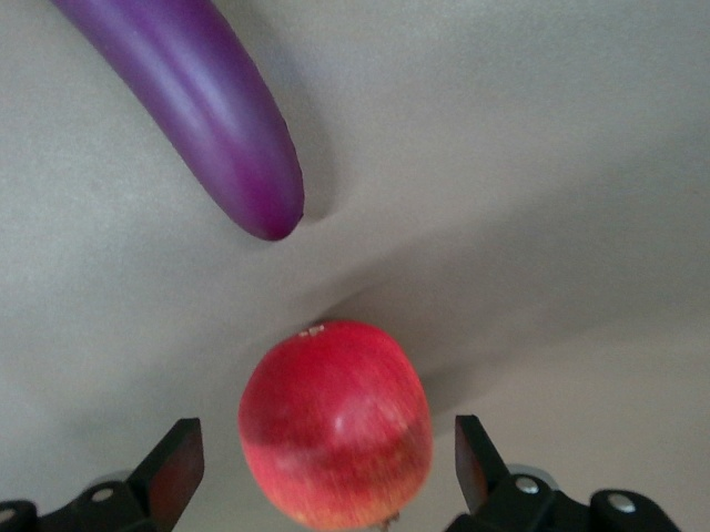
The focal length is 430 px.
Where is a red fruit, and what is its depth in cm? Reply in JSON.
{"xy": [336, 423], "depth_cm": 13.9}
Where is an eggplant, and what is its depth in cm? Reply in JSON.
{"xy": [175, 52], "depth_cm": 12.3}
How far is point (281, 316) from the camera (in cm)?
19.9
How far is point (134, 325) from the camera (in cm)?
20.1
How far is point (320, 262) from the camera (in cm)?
19.0
